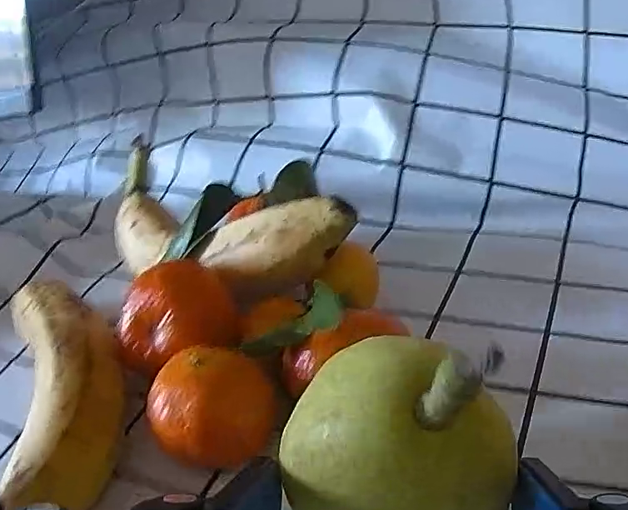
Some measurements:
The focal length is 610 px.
closer one? the spot at (580, 307) / the spot at (162, 72) The spot at (580, 307), it seems.
From the camera's point of view, is the spot at (500, 136) or the spot at (304, 448) farther away? The spot at (500, 136), it's more distant.
The spot at (97, 115): more than 0.3 meters from the lens or not? Yes
camera to the spot at (66, 221) longer than camera to the spot at (82, 345)? Yes
Taking depth into account, what's the distance between the spot at (82, 345) and the spot at (66, 221) (meters)? About 0.181 meters, straight-line.
How much is the distance from the spot at (162, 72) to the spot at (500, 136) (meters)? Around 0.236 meters, point to point.
